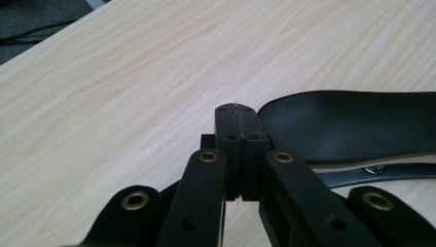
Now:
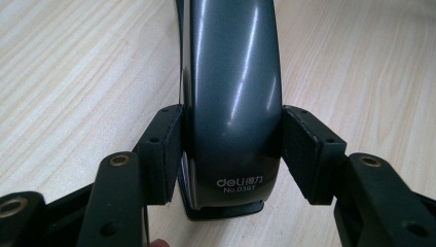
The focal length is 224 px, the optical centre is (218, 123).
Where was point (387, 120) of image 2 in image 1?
out of view
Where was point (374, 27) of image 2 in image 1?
out of view
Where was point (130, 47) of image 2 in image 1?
out of view
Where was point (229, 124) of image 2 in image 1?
out of view
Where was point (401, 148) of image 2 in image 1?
out of view
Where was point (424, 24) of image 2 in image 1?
out of view
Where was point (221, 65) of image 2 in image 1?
out of view
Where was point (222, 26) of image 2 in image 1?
out of view
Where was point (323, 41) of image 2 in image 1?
out of view
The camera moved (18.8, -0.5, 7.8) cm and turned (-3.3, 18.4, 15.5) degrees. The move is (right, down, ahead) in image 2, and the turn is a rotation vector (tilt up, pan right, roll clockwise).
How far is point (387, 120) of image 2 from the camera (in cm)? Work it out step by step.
Same point in image 1: out of view, so can't triangulate
Depth ≈ 18.3 cm
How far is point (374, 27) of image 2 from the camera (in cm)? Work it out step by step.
Same point in image 1: out of view, so can't triangulate
Depth ≈ 21.8 cm
